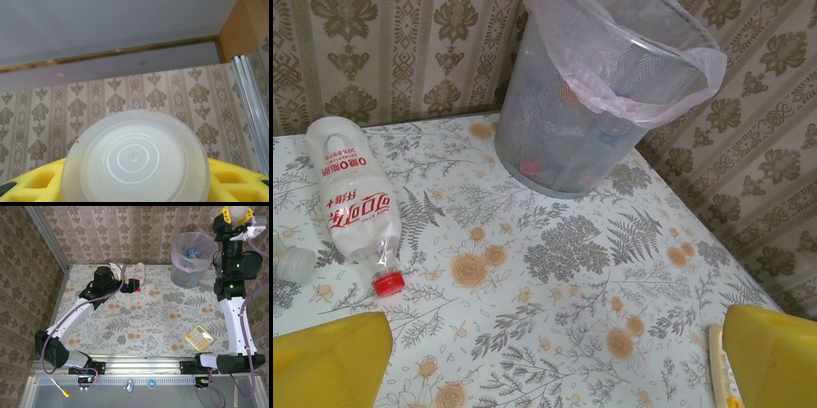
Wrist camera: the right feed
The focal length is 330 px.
What's the approach-axis offset to the red cap located at (387, 283) from the fingertips, in inches? Just the number. 8.1
To center the gripper on the red cap located at (387, 283), go left or right? left
